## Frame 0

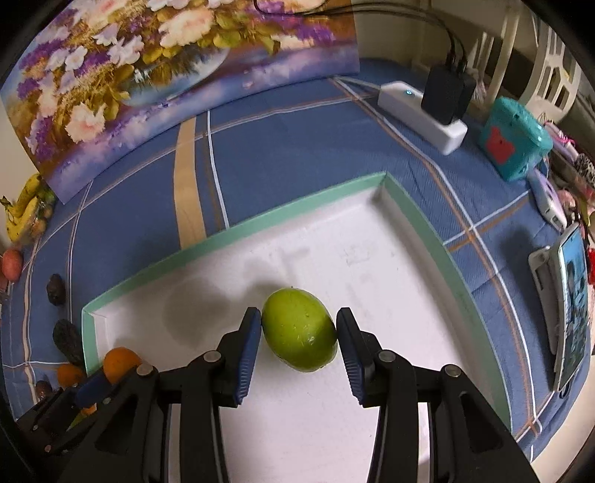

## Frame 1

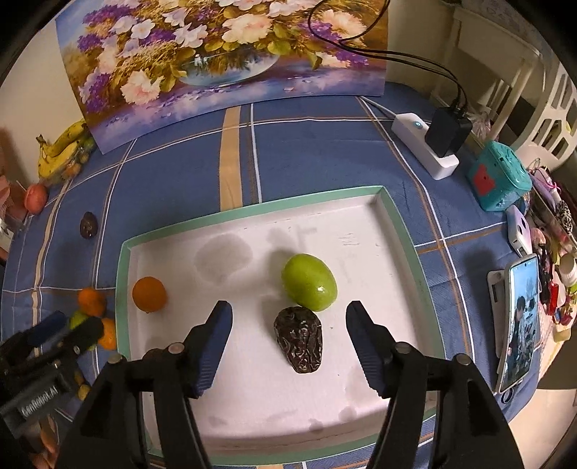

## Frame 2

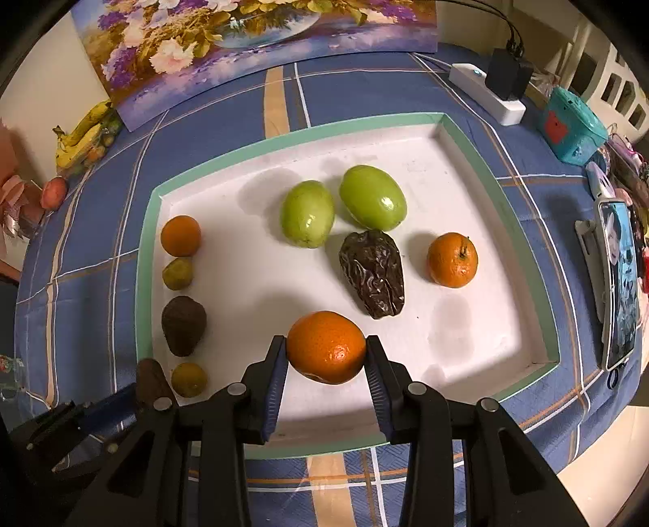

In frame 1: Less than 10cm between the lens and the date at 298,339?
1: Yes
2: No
2: No
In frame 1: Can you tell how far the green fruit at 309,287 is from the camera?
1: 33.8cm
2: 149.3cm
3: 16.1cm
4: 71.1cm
3: 16.1cm
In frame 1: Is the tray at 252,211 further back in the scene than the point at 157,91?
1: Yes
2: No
2: No
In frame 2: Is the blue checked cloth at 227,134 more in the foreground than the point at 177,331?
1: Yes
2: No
2: No
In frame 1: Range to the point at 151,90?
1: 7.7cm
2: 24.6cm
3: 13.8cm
2: 24.6cm
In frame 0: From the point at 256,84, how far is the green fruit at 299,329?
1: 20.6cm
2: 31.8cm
2: 31.8cm
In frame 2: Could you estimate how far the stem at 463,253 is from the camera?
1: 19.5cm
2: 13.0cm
2: 13.0cm
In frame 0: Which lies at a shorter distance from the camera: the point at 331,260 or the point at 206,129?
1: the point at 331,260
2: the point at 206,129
1: the point at 331,260
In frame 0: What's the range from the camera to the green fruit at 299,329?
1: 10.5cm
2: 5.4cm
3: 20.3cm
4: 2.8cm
1: 10.5cm
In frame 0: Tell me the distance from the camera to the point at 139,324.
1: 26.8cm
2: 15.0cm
2: 15.0cm
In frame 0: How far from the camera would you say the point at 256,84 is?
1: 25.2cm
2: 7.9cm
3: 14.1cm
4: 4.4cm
1: 25.2cm
